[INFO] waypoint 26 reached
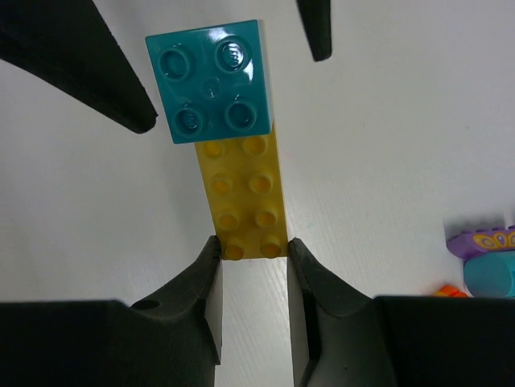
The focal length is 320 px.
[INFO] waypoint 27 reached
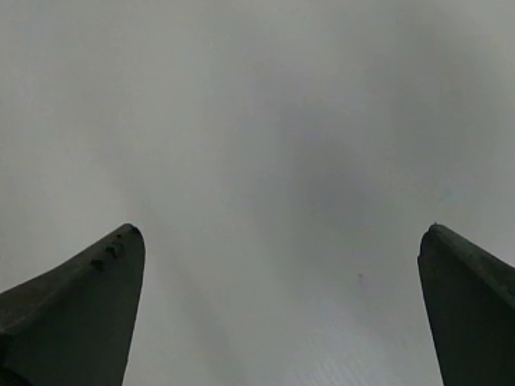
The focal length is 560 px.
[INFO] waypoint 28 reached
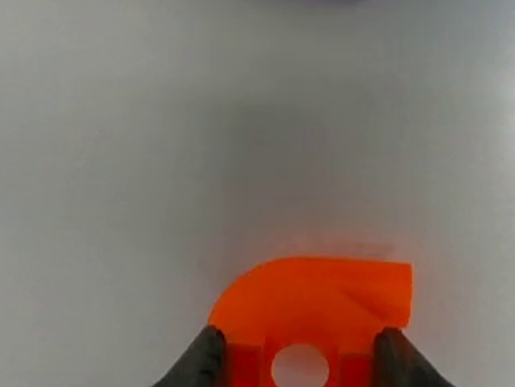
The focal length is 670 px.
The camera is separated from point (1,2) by 17.4 cm.
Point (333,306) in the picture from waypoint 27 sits 32.9 cm from the camera.
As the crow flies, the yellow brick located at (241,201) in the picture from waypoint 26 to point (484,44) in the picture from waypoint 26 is 33.3 cm.
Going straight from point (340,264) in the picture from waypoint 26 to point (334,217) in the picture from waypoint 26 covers 4.6 cm.
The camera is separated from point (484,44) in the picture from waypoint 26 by 31.2 cm.
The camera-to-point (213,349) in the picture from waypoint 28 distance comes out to 12.6 cm.
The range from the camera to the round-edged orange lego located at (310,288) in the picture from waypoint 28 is 14.5 cm.
